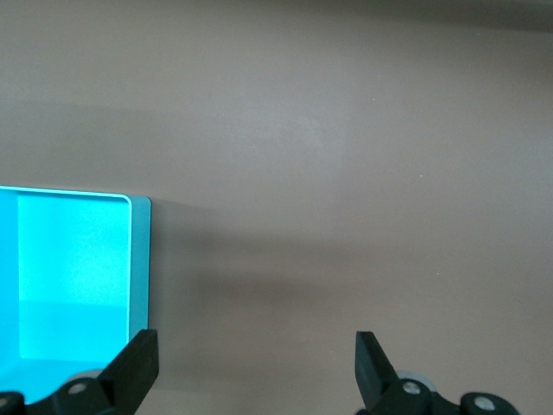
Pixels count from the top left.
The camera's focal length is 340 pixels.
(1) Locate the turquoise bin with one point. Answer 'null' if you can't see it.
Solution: (139,260)
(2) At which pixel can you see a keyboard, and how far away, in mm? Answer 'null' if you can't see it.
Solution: null
